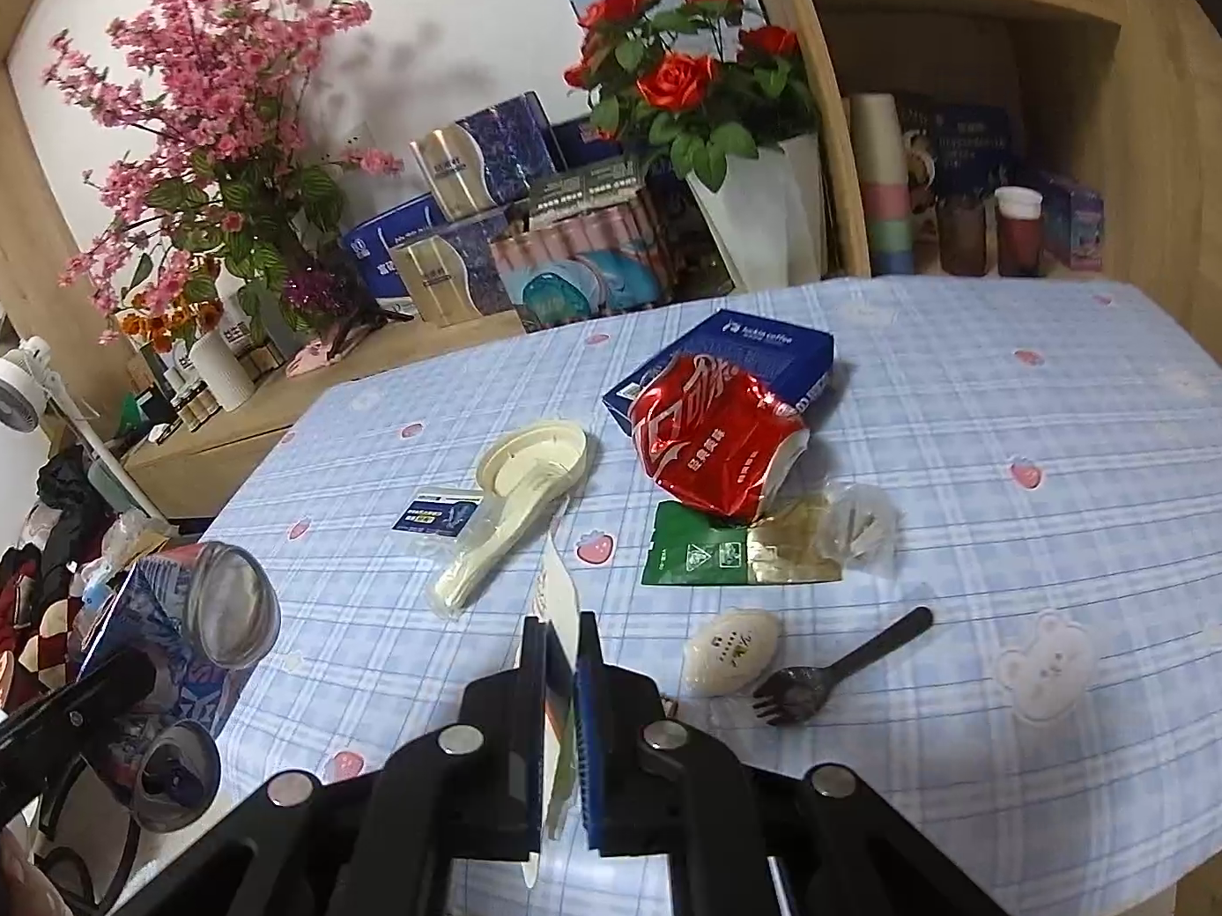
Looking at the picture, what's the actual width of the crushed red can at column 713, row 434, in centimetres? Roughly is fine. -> Best guess: 9cm.
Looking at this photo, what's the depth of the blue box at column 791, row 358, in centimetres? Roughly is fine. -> I'd estimate 36cm.
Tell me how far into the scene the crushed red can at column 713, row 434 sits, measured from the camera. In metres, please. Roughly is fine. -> The crushed red can at column 713, row 434 sits about 0.32m away.
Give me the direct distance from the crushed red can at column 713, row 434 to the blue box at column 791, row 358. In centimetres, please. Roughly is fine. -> 11cm or so.
